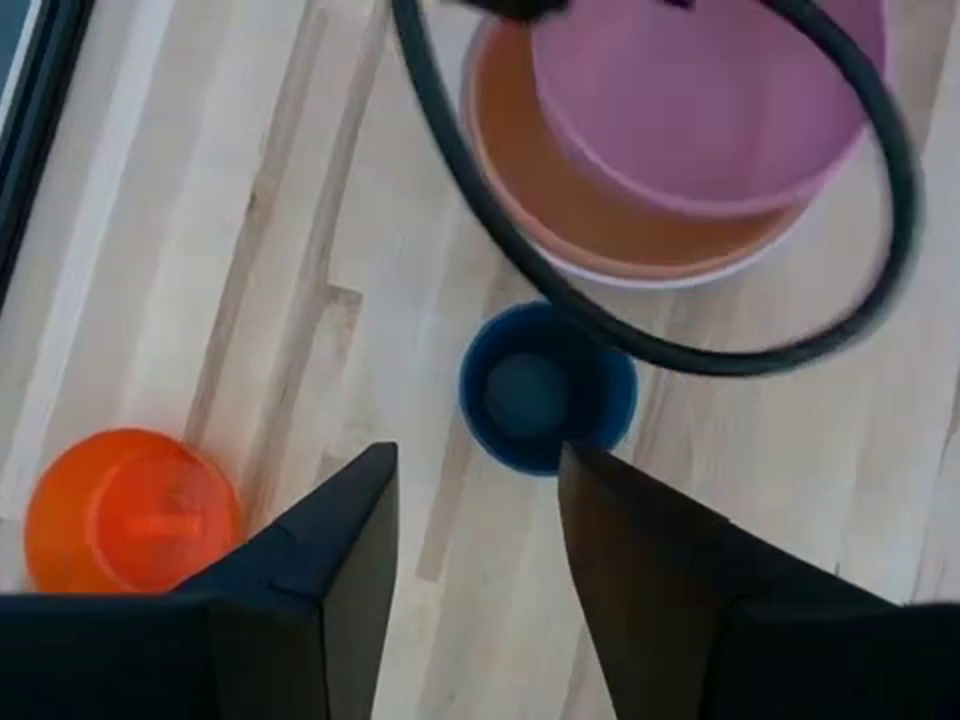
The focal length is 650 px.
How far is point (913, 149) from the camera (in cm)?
38.3
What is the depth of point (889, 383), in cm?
37.6
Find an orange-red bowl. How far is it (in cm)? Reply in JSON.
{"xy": [129, 509], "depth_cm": 40.2}
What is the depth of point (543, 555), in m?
0.383
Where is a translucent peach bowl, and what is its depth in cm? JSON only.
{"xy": [571, 201], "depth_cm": 31.1}
